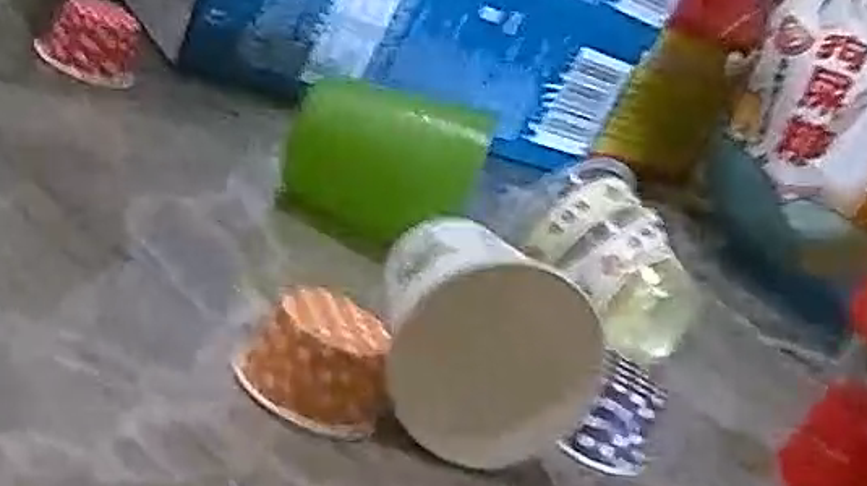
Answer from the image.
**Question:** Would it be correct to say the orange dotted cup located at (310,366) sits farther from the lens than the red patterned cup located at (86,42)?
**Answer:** no

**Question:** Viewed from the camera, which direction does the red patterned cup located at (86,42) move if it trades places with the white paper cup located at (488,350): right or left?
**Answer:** right

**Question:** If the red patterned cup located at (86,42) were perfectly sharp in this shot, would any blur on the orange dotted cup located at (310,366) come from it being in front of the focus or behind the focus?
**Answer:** in front of the focus

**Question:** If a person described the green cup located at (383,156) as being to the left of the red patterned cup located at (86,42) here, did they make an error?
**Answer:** yes

